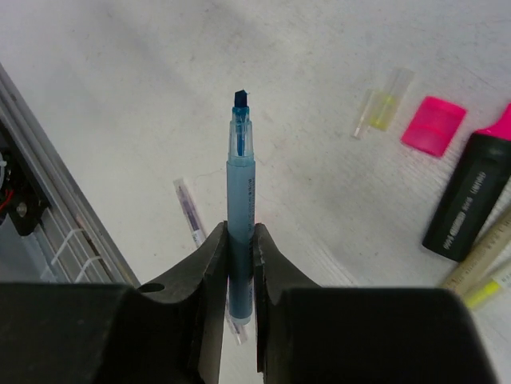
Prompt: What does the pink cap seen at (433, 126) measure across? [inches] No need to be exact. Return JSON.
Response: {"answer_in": 1}

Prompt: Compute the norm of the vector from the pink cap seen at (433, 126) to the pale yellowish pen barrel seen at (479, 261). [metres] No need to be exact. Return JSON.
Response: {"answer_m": 0.08}

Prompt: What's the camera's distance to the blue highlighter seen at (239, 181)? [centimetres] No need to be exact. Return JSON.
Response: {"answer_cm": 12}

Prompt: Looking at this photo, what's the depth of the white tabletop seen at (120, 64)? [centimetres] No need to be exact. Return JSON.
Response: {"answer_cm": 34}

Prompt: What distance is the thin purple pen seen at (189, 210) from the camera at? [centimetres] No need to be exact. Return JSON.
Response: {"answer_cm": 29}

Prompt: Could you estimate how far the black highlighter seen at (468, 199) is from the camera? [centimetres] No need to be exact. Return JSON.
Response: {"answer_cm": 18}

